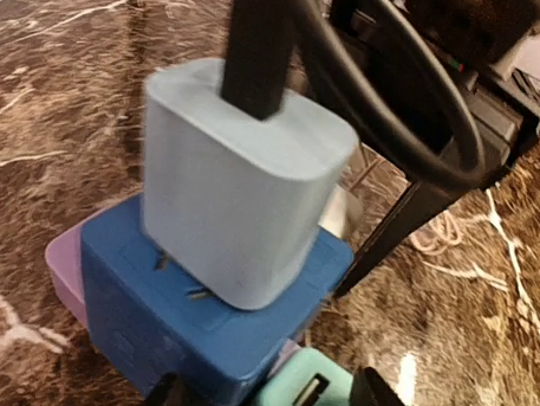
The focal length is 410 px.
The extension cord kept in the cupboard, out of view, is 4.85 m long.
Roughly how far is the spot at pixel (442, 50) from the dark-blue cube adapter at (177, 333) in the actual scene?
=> ~12.5 centimetres
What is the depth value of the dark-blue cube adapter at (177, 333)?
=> ~8.6 centimetres
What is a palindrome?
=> A palindrome is a word or phrase that reads the same forwards and backwards.
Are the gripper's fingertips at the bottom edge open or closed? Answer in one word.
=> Open
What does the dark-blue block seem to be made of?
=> Smooth plastic
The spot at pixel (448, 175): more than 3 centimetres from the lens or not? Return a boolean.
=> true
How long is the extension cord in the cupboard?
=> 4.85 m
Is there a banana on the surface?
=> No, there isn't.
